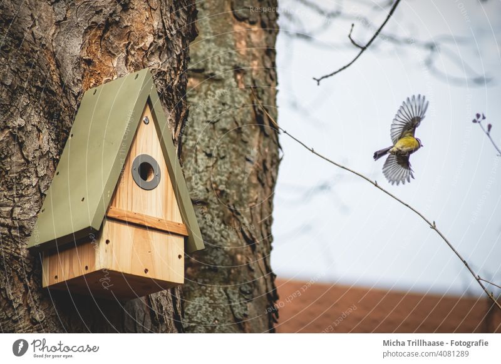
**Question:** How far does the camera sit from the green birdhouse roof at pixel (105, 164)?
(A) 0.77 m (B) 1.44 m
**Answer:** (B) 1.44 m

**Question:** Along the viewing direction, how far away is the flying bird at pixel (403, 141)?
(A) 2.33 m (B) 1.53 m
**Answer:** (B) 1.53 m

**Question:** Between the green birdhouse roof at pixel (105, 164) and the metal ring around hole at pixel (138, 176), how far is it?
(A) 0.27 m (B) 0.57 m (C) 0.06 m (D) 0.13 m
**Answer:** (C) 0.06 m

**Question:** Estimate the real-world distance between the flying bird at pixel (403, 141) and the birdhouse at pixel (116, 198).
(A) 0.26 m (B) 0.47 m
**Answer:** (B) 0.47 m

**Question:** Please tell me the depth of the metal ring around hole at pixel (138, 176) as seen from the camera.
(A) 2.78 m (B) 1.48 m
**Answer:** (B) 1.48 m

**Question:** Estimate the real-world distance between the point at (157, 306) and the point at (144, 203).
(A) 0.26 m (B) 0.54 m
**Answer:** (A) 0.26 m

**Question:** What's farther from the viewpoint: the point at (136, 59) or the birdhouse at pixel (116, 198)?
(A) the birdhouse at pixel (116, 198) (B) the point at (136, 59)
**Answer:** (B) the point at (136, 59)

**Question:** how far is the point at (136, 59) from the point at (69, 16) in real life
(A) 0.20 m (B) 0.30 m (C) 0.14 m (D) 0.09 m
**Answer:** (C) 0.14 m

